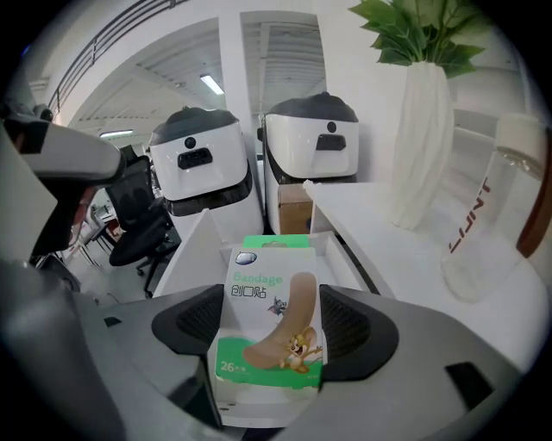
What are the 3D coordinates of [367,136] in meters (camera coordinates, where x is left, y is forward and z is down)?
(-0.594, 0.638, -0.547)

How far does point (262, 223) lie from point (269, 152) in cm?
48.9

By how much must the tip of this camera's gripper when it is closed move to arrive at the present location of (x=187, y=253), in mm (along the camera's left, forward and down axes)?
(134, 81, -2)

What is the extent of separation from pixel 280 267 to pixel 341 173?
730mm

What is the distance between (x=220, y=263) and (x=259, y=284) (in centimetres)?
26.0

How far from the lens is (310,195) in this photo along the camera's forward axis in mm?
267

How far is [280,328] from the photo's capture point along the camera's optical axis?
2.66 inches

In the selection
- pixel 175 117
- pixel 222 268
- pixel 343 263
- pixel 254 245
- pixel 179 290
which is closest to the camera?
pixel 254 245

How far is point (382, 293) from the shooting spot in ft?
0.284

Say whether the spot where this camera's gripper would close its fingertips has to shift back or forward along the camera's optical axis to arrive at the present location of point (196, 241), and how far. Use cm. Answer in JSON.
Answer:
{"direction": "forward", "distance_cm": 11.1}

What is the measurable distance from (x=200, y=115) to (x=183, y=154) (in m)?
0.195

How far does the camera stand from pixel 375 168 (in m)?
0.647

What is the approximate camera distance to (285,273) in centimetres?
8.8

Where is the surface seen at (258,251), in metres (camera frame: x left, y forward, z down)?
(0.012, 0.098, 0.022)

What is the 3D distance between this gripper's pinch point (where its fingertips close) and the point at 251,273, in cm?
2.4

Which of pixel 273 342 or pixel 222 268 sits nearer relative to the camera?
pixel 273 342

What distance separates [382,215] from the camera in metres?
0.167

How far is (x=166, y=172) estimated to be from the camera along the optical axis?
1.678 feet

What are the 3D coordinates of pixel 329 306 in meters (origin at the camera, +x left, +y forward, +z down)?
(-0.033, 0.067, 0.050)

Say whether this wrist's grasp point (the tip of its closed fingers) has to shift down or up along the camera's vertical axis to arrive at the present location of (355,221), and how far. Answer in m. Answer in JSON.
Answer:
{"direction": "up", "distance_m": 0.054}

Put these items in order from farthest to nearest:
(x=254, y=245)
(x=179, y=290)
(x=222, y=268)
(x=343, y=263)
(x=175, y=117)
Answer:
(x=175, y=117) > (x=222, y=268) > (x=343, y=263) > (x=179, y=290) > (x=254, y=245)

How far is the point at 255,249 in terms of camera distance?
0.326 ft

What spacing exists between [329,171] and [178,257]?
28.00 inches

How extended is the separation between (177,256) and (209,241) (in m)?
0.101

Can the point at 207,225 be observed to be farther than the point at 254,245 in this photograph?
Yes

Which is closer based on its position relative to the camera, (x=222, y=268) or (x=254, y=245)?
(x=254, y=245)

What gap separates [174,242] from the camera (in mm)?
1123
